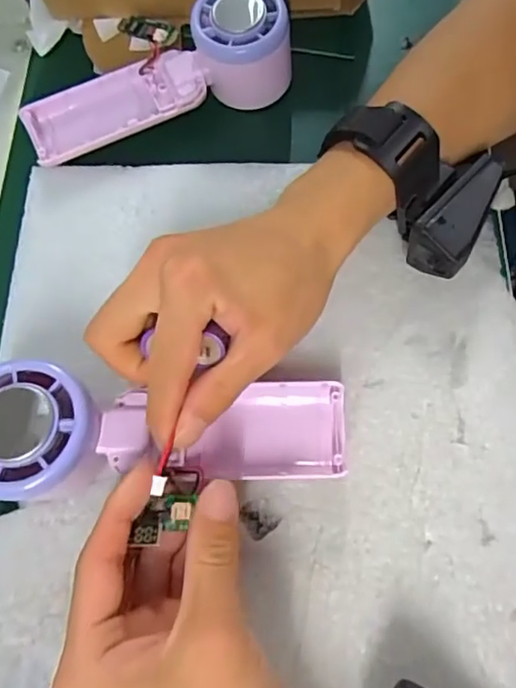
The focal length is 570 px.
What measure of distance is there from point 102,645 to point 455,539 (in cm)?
15.6

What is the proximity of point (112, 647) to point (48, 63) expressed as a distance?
346mm

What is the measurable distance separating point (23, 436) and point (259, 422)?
4.63 inches

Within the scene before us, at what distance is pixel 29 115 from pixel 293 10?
0.185 m

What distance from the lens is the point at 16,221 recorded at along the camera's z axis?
0.337 m

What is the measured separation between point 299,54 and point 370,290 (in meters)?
0.175

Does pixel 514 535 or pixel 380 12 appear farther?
pixel 380 12

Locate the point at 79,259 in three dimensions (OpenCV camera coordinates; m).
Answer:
(-0.098, -0.049, 0.322)

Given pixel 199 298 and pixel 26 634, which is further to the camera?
pixel 26 634

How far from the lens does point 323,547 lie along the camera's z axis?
0.280 m

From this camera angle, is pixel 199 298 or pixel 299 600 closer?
pixel 199 298

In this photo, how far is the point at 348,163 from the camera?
0.900 feet

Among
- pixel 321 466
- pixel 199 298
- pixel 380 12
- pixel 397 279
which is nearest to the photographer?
pixel 199 298

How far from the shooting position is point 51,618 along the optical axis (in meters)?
0.281

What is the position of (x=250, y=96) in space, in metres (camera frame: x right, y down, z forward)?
(-0.004, -0.155, 0.338)

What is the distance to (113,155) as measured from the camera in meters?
0.336

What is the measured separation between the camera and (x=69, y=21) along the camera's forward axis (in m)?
0.374

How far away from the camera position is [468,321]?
0.298 meters

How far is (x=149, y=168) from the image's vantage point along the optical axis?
33.3 cm

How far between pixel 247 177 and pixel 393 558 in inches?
8.43

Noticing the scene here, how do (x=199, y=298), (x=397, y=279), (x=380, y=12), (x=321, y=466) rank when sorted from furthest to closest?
(x=380, y=12) → (x=397, y=279) → (x=321, y=466) → (x=199, y=298)

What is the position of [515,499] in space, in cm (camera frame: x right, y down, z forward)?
(12.3, 7.2, 27.4)

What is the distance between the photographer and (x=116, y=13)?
0.366m
